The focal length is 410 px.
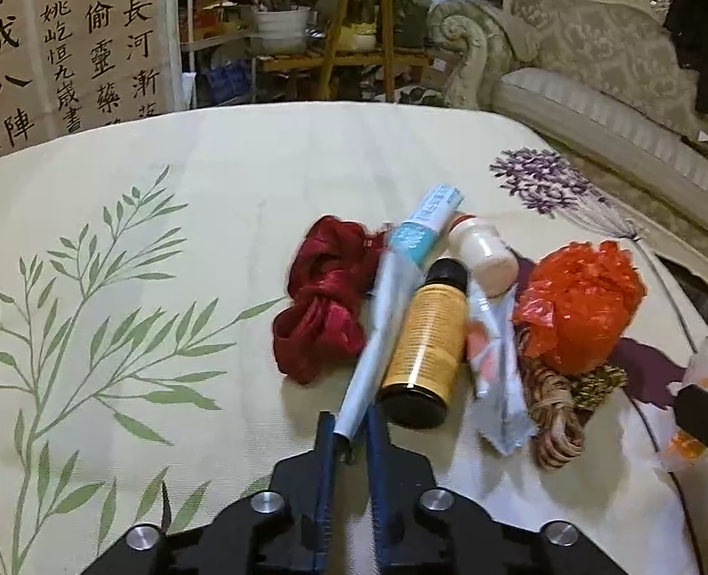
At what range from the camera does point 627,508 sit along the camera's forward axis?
0.360ft

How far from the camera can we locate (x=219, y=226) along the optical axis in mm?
203

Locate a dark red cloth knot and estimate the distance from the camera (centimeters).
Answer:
(321, 303), 14.0 centimeters

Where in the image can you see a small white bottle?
(482,257)

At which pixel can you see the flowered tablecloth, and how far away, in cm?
(81, 290), 16.3 cm

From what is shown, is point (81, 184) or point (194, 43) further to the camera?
point (194, 43)

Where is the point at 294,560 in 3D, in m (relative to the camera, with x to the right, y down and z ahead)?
(-0.011, 0.051, 0.063)

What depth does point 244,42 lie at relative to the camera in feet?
3.790

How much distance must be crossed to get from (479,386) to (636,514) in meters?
0.086

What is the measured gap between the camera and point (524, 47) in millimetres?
1431

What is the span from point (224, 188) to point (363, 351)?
0.149 meters

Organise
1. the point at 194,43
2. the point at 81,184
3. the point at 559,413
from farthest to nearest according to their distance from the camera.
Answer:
the point at 194,43 > the point at 81,184 > the point at 559,413

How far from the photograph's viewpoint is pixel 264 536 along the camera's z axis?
0.067 m

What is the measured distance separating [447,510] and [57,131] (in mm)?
941

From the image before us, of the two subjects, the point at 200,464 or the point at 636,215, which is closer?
the point at 200,464

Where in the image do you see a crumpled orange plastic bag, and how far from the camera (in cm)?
(582, 303), 11.6 cm

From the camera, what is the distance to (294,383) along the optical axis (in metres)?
0.141

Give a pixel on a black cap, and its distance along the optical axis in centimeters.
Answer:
[448,273], 15.7 centimeters

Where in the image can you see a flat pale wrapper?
(495, 369)

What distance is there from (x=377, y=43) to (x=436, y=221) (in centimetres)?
111.4

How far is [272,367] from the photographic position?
14.5 cm

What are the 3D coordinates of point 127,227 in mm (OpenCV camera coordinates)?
(-125, -36, 198)

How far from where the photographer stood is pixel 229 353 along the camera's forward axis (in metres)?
0.147
